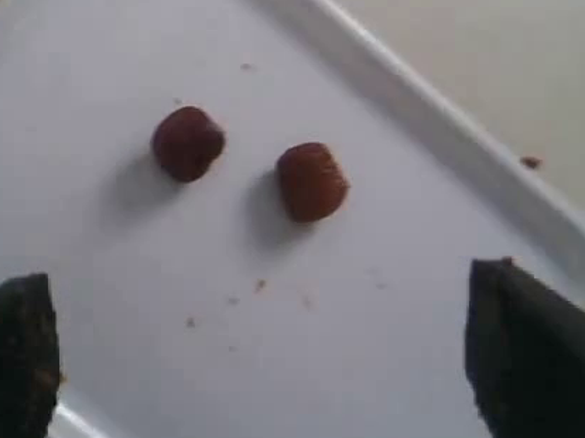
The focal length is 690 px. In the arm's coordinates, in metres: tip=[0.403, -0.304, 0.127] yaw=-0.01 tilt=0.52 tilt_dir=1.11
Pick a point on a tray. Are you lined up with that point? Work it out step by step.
Tray: at (310, 385)
Spot straight below the gripper: (157, 259)
Offset right in the image ~ 0.058 m
Offset up in the image ~ -0.046 m
Image right, in the arm's axes = (cos(yaw), sin(yaw)) = (cos(-0.01), sin(-0.01)) = (1.000, -0.010)
Image up, in the arm's axes = (-sin(yaw), cos(yaw)) = (0.010, 1.000)
Move = offset right * image right + offset up * image up = 0.058 * (1.000, -0.010) + (-0.046) * (0.010, 1.000) = (0.058, -0.047) m
Target = tip + move = (0.403, -0.304) + (0.058, -0.047) = (0.461, -0.351) m
Distance to move = sqrt(0.058**2 + (-0.047)**2) = 0.075 m
Lined up (within 0.02 m)? 0.075 >= 0.02, so no
